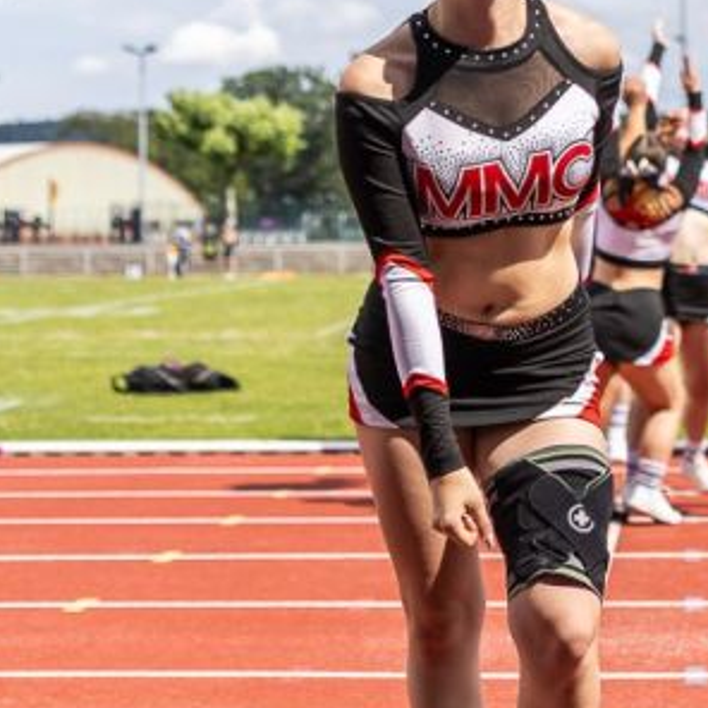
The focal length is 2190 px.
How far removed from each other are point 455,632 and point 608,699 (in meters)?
2.68

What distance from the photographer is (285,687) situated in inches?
288

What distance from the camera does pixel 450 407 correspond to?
169 inches

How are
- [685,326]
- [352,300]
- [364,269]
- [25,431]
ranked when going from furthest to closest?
[364,269] > [352,300] > [25,431] > [685,326]

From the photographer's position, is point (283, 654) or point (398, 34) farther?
point (283, 654)

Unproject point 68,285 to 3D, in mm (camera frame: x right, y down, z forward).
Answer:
(-7167, -1728, 55610)

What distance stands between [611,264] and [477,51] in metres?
6.10

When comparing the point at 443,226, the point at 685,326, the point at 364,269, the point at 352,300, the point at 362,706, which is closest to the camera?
the point at 443,226

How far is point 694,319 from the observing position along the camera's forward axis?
11.3m

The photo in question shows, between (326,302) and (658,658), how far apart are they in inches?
1385

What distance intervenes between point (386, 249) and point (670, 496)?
27.1 feet

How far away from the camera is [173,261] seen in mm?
66192

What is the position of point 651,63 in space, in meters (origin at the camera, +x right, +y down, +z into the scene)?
(1.07, -1.05, 7.82)

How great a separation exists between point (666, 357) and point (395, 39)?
20.7 ft

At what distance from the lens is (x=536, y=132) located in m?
4.20

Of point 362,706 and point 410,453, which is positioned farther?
point 362,706

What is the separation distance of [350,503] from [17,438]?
471cm

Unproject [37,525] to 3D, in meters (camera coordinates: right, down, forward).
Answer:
(-1.65, 0.89, 11.64)

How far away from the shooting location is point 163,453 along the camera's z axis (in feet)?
49.0

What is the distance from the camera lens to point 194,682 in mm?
7473

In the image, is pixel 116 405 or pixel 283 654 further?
pixel 116 405

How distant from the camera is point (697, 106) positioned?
10333mm

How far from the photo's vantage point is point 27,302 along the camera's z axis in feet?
144
